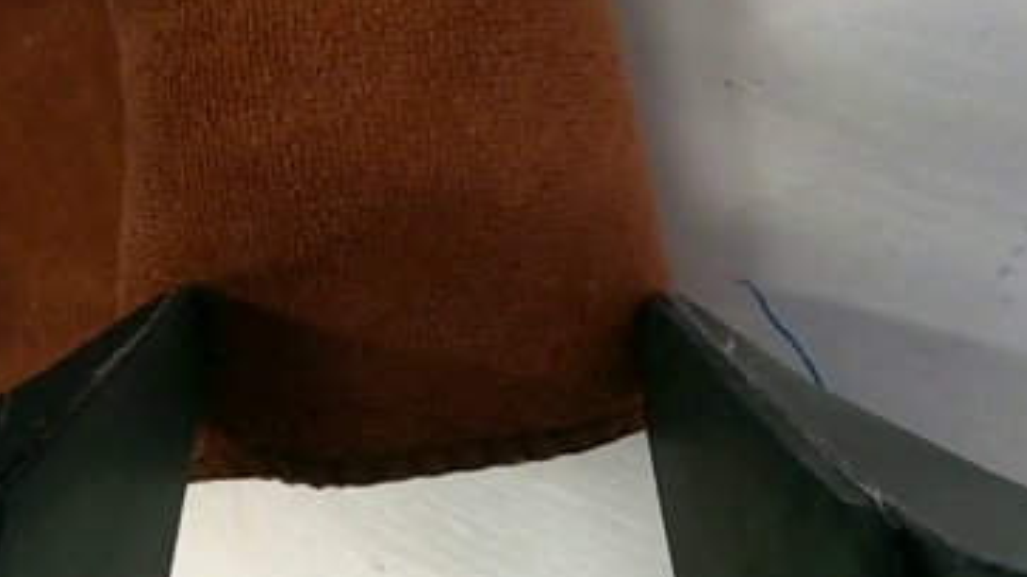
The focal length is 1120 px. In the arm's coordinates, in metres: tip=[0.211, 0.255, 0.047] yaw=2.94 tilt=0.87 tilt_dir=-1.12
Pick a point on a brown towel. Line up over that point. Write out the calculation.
Brown towel: at (315, 89)
Where the gripper would land: (419, 318)
Offset right in the image ≈ -0.009 m
Offset up in the image ≈ 0.031 m
Image right, in the arm's axes = (cos(yaw), sin(yaw)) = (cos(2.94), sin(2.94)) = (-0.980, 0.200)
Image up, in the arm's axes = (-sin(yaw), cos(yaw)) = (-0.200, -0.980)
Move = offset right × image right + offset up × image up = -0.009 × (-0.980, 0.200) + 0.031 × (-0.200, -0.980) = (0.003, -0.032) m
Target = tip + move = (0.211, 0.255) + (0.003, -0.032) = (0.214, 0.223) m
Length of the move = √(0.003² + (-0.032)²) = 0.032 m
Lined up already (within 0.02 m)? 0.032 ≥ 0.02, so no
